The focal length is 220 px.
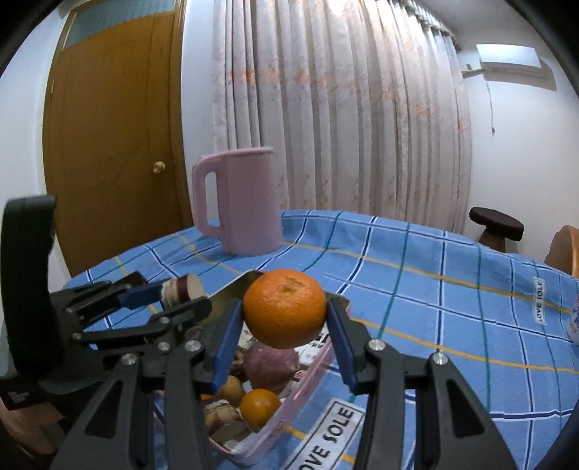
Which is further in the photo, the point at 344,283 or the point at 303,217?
the point at 303,217

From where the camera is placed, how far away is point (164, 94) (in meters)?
0.78

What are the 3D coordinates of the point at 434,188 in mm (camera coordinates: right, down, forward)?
(1336, -522, 1562)

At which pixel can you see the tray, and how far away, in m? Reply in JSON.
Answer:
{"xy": [275, 425], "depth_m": 0.118}

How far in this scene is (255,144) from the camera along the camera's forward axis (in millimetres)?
950

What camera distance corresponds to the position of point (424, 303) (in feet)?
0.88

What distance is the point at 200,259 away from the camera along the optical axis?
437mm

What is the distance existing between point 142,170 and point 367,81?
1.37 m

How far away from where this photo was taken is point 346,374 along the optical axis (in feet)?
0.23

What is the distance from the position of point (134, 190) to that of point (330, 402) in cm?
111.4

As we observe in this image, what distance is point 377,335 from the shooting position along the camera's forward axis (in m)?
0.23

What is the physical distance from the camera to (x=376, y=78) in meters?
1.00

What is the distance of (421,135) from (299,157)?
1.07 meters

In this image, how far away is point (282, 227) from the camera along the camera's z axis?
21.32 inches

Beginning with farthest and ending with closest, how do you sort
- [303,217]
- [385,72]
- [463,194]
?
[463,194], [385,72], [303,217]

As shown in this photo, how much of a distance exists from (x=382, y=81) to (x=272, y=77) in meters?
0.72

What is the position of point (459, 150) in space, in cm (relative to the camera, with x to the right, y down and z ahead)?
(172.9, -95.4, 149.1)

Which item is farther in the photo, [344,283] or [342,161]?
[342,161]
